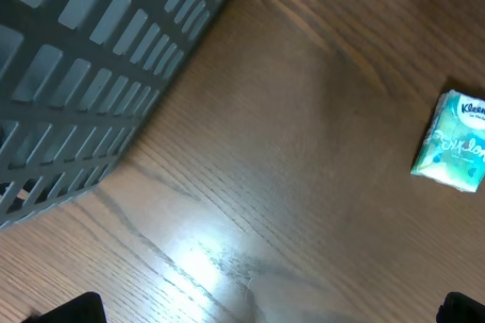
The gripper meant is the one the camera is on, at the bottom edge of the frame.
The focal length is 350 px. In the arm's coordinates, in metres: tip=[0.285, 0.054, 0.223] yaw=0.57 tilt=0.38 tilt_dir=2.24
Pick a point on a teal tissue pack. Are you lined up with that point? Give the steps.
Teal tissue pack: at (470, 120)
Going straight down, the gripper lands at: (277, 207)
Offset right in the image ≈ 0.158 m
Offset up in the image ≈ 0.078 m
Image right, in the arm's axes = (cos(yaw), sin(yaw)) = (cos(0.57), sin(0.57)) = (0.842, 0.540)
Image up, in the arm's axes = (-sin(yaw), cos(yaw)) = (-0.540, 0.842)
Move = offset right × image right + offset up × image up = 0.158 × (0.842, 0.540) + 0.078 × (-0.540, 0.842) = (0.091, 0.151) m
Target = tip + move = (0.285, 0.054) + (0.091, 0.151) = (0.376, 0.205) m
Distance to move = √(0.091² + 0.151²) = 0.176 m
Lined up (within 0.02 m)? 0.176 ≥ 0.02, so no
